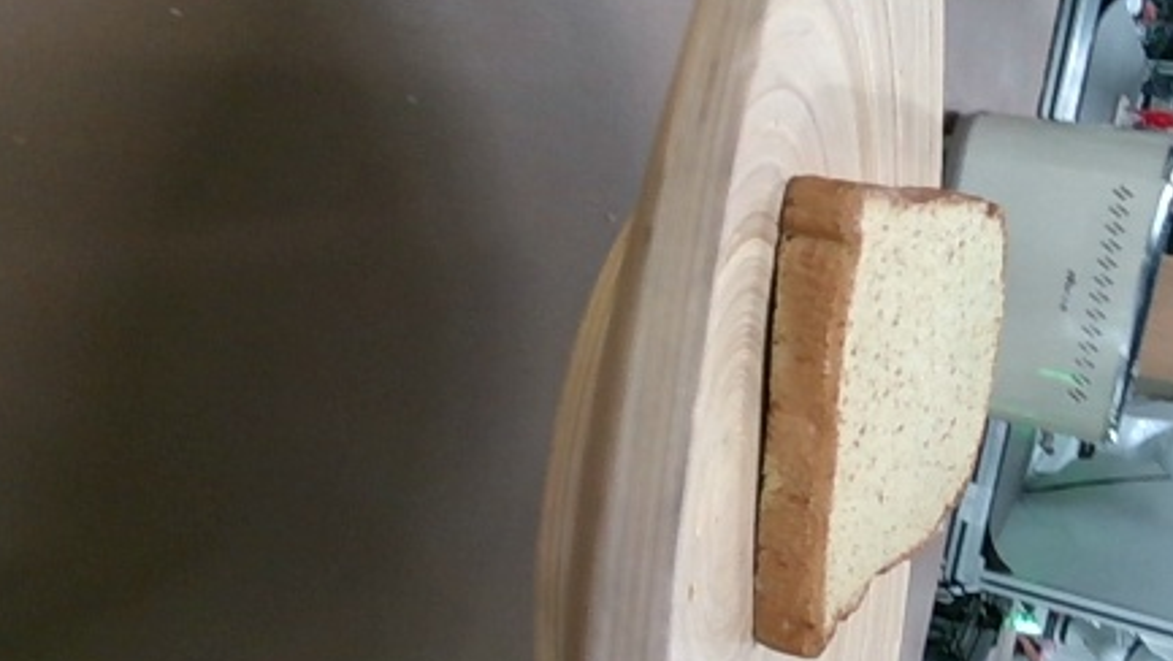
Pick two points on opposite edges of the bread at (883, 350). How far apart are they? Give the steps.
Physical span ~ 9.7 cm
Edges: (861, 602), (898, 192)
Span in pixels = sqrt((898 - 861)**2 + (602 - 192)**2) = 412 px
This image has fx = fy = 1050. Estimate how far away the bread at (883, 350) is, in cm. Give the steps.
Depth = focal length * physical span / span in pixels = 1050 * 9.7 / 412 = 24.7 cm
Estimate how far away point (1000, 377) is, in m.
0.839
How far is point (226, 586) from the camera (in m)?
0.236
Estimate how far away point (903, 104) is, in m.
0.273
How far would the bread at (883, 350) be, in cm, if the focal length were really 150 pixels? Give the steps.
Depth = focal length * physical span / span in pixels = 150 * 9.7 / 412 = 3.5 cm
